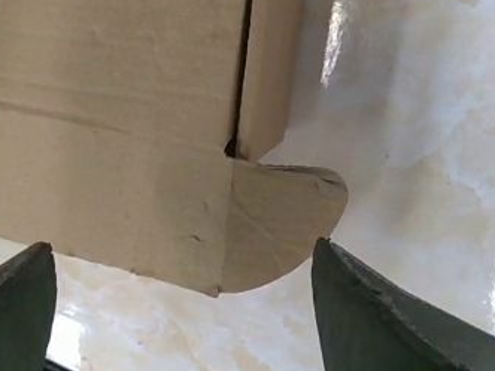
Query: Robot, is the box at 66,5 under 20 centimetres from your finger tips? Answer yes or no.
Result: yes
